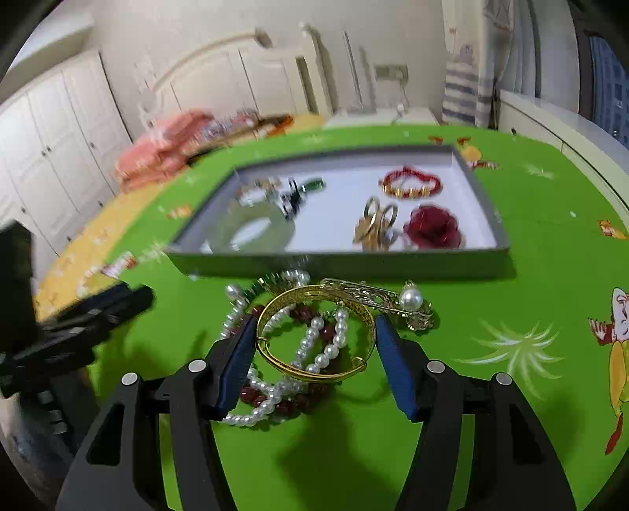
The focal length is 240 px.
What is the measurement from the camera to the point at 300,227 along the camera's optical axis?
0.749 feet

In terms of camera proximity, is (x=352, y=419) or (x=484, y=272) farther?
(x=484, y=272)

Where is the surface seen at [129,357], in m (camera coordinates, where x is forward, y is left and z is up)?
(0.167, 0.178, -0.093)

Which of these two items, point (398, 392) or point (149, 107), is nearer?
point (398, 392)

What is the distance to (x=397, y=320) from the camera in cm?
14.4

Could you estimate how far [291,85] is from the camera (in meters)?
1.091

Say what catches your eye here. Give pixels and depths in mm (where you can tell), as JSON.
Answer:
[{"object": "gold bangle", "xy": [315, 374]}, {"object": "red rose", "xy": [433, 228], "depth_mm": 163}, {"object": "grey tray", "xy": [342, 263], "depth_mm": 161}, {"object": "pearl", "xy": [411, 301], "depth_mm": 124}]

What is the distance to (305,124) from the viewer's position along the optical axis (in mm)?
1081

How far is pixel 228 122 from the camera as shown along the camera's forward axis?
97.5cm

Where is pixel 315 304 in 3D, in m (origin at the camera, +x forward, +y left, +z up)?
(0.167, 0.000, -0.031)

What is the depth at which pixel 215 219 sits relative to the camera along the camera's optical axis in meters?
0.273

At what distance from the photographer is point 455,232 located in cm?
16.1

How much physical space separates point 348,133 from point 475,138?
0.232m

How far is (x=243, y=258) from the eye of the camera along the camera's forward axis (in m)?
0.181

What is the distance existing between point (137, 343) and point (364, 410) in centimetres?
20.9

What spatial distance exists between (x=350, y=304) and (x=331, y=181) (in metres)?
0.177

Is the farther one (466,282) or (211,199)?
(211,199)

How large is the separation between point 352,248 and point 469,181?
0.137m
